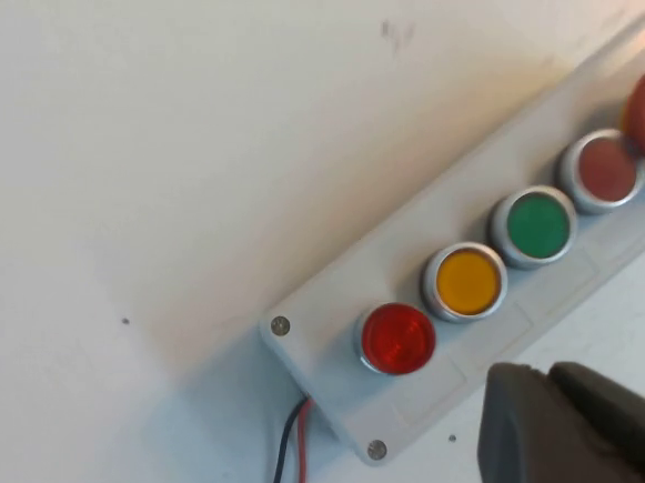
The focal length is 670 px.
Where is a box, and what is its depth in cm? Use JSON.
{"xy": [318, 329], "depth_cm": 26.5}
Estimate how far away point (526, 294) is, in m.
0.269
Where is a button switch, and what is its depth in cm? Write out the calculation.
Location: (397, 338)
Edge pixels: (395, 302), (395, 375)
Span in pixels = 375 - 302 = 73 px
True span ≈ 2.6 cm
Distance = focal length * true span / span in pixels = 670 * 2.6 / 73 = 23.9 cm
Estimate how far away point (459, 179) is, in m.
0.270
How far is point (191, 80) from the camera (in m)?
0.338
